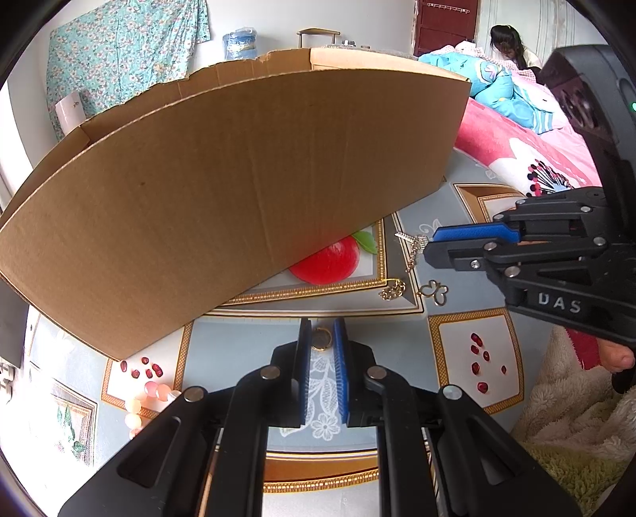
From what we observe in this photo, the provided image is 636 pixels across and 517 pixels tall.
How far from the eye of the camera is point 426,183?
0.598 ft

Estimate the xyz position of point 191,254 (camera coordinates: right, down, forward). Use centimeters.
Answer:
(-5.6, -0.6, 9.7)

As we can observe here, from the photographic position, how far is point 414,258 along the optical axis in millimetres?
158

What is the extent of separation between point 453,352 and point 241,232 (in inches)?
5.11

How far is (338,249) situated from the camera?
0.163 meters

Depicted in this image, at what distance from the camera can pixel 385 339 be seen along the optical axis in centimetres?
12.5

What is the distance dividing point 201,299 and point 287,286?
0.051 m

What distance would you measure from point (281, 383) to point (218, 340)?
2.58 inches

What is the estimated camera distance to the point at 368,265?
0.155 m

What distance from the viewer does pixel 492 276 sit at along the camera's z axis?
9.2 centimetres

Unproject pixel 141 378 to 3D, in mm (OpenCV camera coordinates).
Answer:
(-106, 66, 107)

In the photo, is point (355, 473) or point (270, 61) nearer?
point (355, 473)

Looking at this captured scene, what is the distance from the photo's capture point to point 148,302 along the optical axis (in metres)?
0.098

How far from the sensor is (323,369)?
11.6 cm

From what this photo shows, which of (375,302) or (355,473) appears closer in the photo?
(355,473)

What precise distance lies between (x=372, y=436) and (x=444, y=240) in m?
0.116

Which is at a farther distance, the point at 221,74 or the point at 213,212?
the point at 221,74
